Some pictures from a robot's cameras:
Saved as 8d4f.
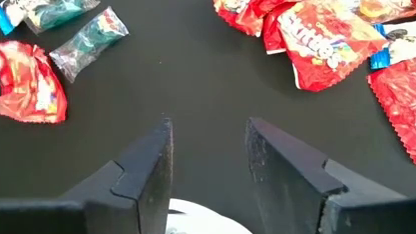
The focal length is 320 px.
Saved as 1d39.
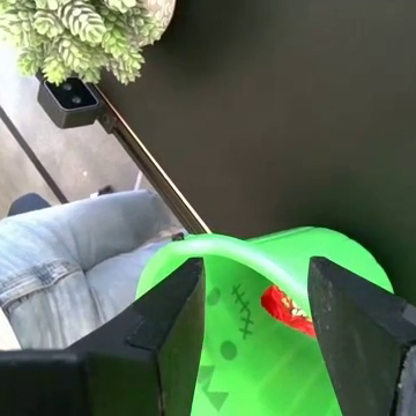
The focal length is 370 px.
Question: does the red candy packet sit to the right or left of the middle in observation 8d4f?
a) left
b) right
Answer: a

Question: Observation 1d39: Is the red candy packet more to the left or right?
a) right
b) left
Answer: a

